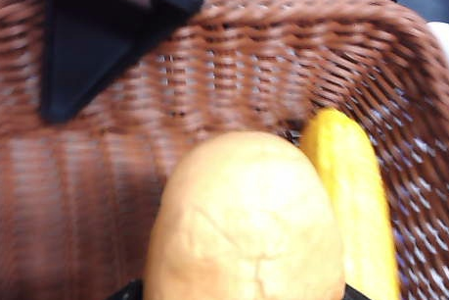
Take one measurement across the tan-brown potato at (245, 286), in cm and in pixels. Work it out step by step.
Actual span ≈ 5.1 cm
Endpoints: (143, 282), (343, 290)
Span in the image = √((343 - 143)² + (290 - 282)²) = 200 px
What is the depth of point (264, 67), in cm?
22.5
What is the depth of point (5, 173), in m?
0.22
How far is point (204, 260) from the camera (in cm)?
9.9
